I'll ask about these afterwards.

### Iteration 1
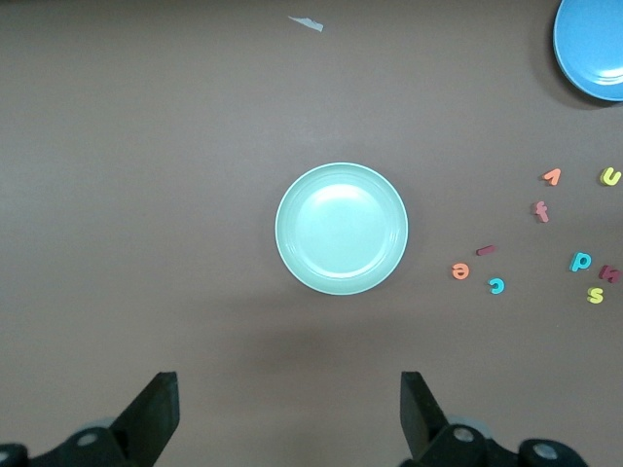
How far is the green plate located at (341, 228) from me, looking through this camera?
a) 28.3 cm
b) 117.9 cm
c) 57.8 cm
c
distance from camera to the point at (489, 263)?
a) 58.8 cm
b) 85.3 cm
a
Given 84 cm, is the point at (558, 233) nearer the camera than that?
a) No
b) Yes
b

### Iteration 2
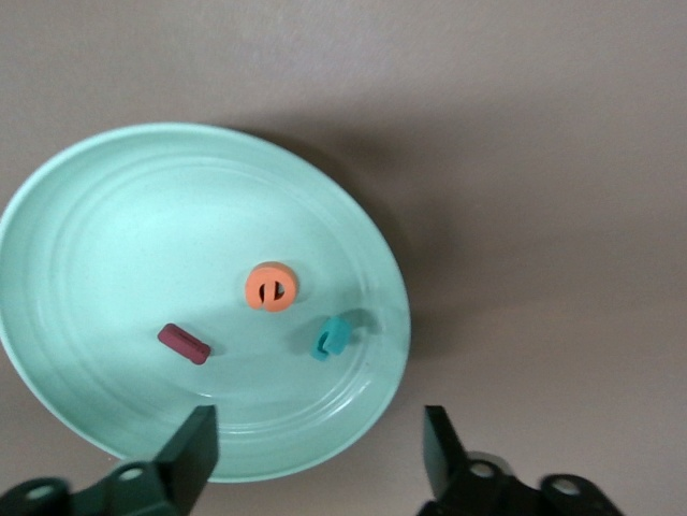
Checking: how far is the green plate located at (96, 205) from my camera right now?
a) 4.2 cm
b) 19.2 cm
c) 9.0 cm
b

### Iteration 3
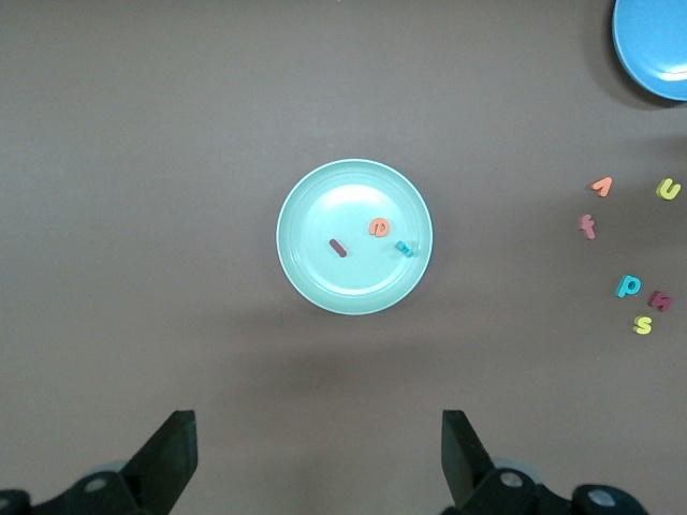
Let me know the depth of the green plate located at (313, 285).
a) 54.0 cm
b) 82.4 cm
a
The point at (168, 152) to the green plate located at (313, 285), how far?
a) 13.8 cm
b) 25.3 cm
b
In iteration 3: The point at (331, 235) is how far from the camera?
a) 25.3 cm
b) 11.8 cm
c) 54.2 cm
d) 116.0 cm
c
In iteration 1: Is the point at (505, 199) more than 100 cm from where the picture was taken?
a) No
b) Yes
a
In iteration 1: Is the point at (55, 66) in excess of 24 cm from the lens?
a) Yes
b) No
a
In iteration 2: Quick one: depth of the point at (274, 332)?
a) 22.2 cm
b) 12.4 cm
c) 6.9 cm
a
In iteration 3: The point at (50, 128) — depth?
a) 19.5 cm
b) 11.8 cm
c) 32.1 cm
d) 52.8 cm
d
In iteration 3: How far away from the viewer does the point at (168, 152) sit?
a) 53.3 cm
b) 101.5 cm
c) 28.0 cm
a
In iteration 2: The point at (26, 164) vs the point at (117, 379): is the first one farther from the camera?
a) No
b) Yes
a
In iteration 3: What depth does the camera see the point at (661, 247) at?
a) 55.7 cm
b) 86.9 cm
a
